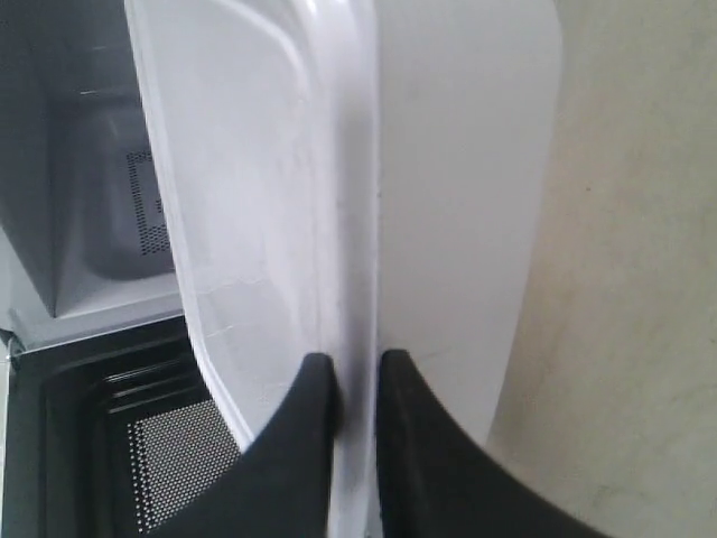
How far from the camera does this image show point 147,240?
45.2cm

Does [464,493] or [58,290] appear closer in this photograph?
[464,493]

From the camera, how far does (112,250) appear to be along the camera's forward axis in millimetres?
429

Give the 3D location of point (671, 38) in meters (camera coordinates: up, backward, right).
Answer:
(0.059, -0.157, 0.089)

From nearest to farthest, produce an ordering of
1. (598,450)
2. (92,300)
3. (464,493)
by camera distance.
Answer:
(464,493)
(598,450)
(92,300)

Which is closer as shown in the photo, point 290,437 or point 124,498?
point 290,437

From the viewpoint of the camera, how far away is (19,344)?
0.35 metres

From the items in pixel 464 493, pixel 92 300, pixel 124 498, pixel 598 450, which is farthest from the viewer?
pixel 92 300

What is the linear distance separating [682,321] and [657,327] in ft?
0.04

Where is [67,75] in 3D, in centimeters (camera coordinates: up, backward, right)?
(16.0, -52.0, -26.9)

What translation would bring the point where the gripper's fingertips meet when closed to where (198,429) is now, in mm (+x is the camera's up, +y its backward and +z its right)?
(-80, -219, -96)

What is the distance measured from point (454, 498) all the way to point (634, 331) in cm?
15.5

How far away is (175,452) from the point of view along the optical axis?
1.079ft

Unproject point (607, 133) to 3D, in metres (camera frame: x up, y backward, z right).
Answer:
(0.038, -0.187, 0.085)

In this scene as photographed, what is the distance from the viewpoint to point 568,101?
0.20 meters

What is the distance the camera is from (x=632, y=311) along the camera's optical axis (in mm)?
194

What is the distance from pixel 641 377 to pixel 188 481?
0.25 meters

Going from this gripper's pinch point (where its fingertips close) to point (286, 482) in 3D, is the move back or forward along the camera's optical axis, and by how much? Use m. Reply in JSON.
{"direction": "back", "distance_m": 0.050}

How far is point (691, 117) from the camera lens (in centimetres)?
15.7

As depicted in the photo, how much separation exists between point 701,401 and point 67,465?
0.31 meters

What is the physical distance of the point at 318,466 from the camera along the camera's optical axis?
0.07 meters

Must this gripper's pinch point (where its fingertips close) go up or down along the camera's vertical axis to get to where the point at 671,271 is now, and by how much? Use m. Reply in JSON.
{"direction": "up", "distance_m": 0.024}

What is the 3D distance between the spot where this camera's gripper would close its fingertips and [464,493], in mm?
54

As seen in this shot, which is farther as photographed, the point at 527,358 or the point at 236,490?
the point at 527,358

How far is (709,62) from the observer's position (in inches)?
5.83

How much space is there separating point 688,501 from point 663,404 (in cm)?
3.4

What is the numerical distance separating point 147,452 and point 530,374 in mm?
224
